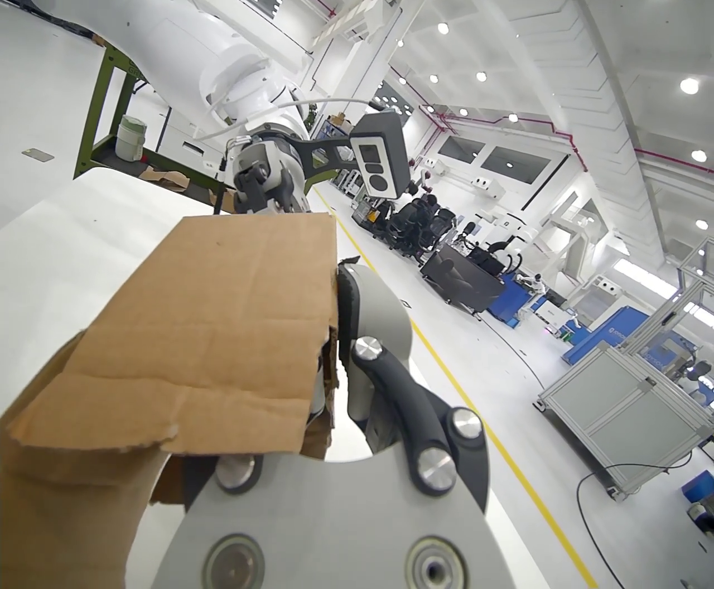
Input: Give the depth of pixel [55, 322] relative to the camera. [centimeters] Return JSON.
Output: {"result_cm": 23.4}
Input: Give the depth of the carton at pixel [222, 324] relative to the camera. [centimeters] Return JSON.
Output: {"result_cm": 7.9}
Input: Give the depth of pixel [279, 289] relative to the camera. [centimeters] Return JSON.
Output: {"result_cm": 9.1}
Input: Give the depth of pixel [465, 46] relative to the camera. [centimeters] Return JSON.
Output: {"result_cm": 472.6}
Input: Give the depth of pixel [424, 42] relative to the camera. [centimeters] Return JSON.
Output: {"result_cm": 545.3}
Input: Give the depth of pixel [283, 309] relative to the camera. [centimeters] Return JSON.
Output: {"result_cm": 8.4}
